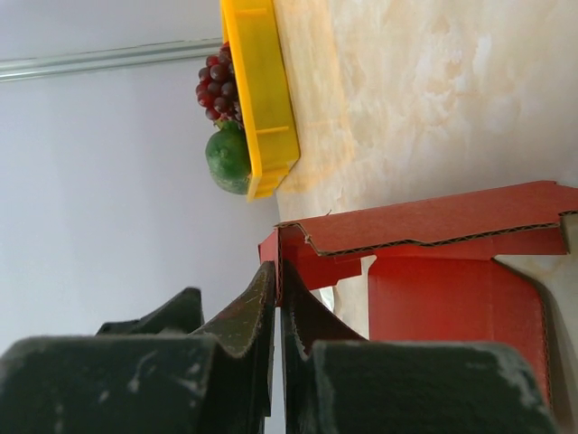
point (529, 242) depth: 11 centimeters
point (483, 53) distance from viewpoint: 12 centimeters
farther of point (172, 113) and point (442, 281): point (172, 113)
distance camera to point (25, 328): 73 centimeters
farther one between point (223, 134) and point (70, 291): point (70, 291)
